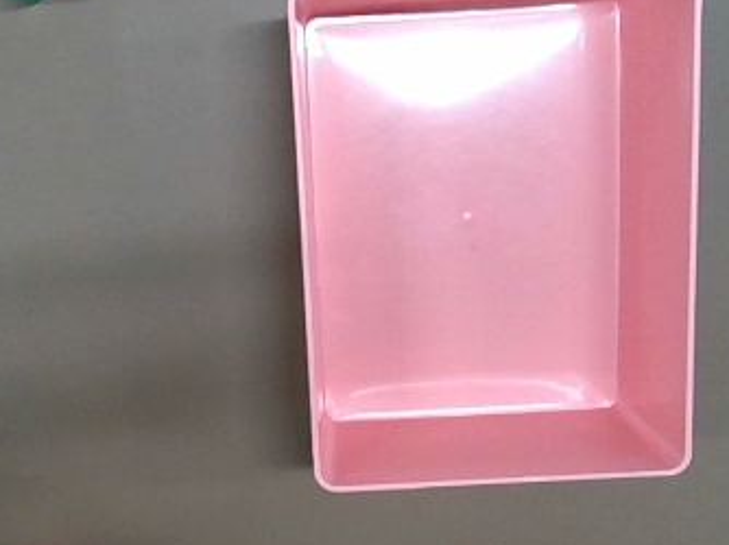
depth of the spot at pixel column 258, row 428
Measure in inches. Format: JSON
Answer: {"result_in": 25.3}
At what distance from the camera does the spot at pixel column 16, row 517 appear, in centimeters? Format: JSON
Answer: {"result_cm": 64.1}
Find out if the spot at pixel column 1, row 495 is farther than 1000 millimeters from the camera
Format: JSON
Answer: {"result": false}
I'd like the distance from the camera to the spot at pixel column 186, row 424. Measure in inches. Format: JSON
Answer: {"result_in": 25.1}
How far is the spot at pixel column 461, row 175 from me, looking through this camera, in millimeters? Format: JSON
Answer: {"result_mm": 615}
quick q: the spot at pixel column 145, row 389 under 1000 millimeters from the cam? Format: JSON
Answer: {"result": true}
